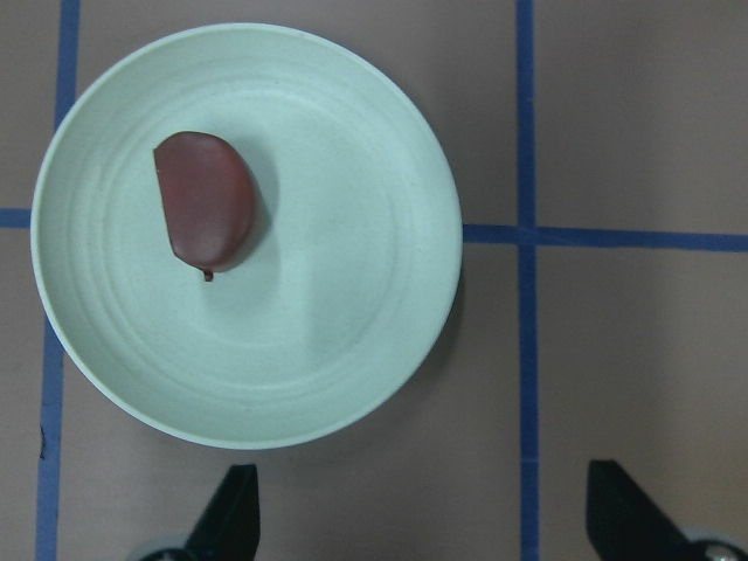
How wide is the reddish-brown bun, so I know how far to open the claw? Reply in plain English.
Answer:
Something like 4.1 cm.
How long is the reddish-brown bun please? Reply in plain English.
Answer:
About 6.1 cm.
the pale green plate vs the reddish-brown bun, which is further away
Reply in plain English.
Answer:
The pale green plate is more distant.
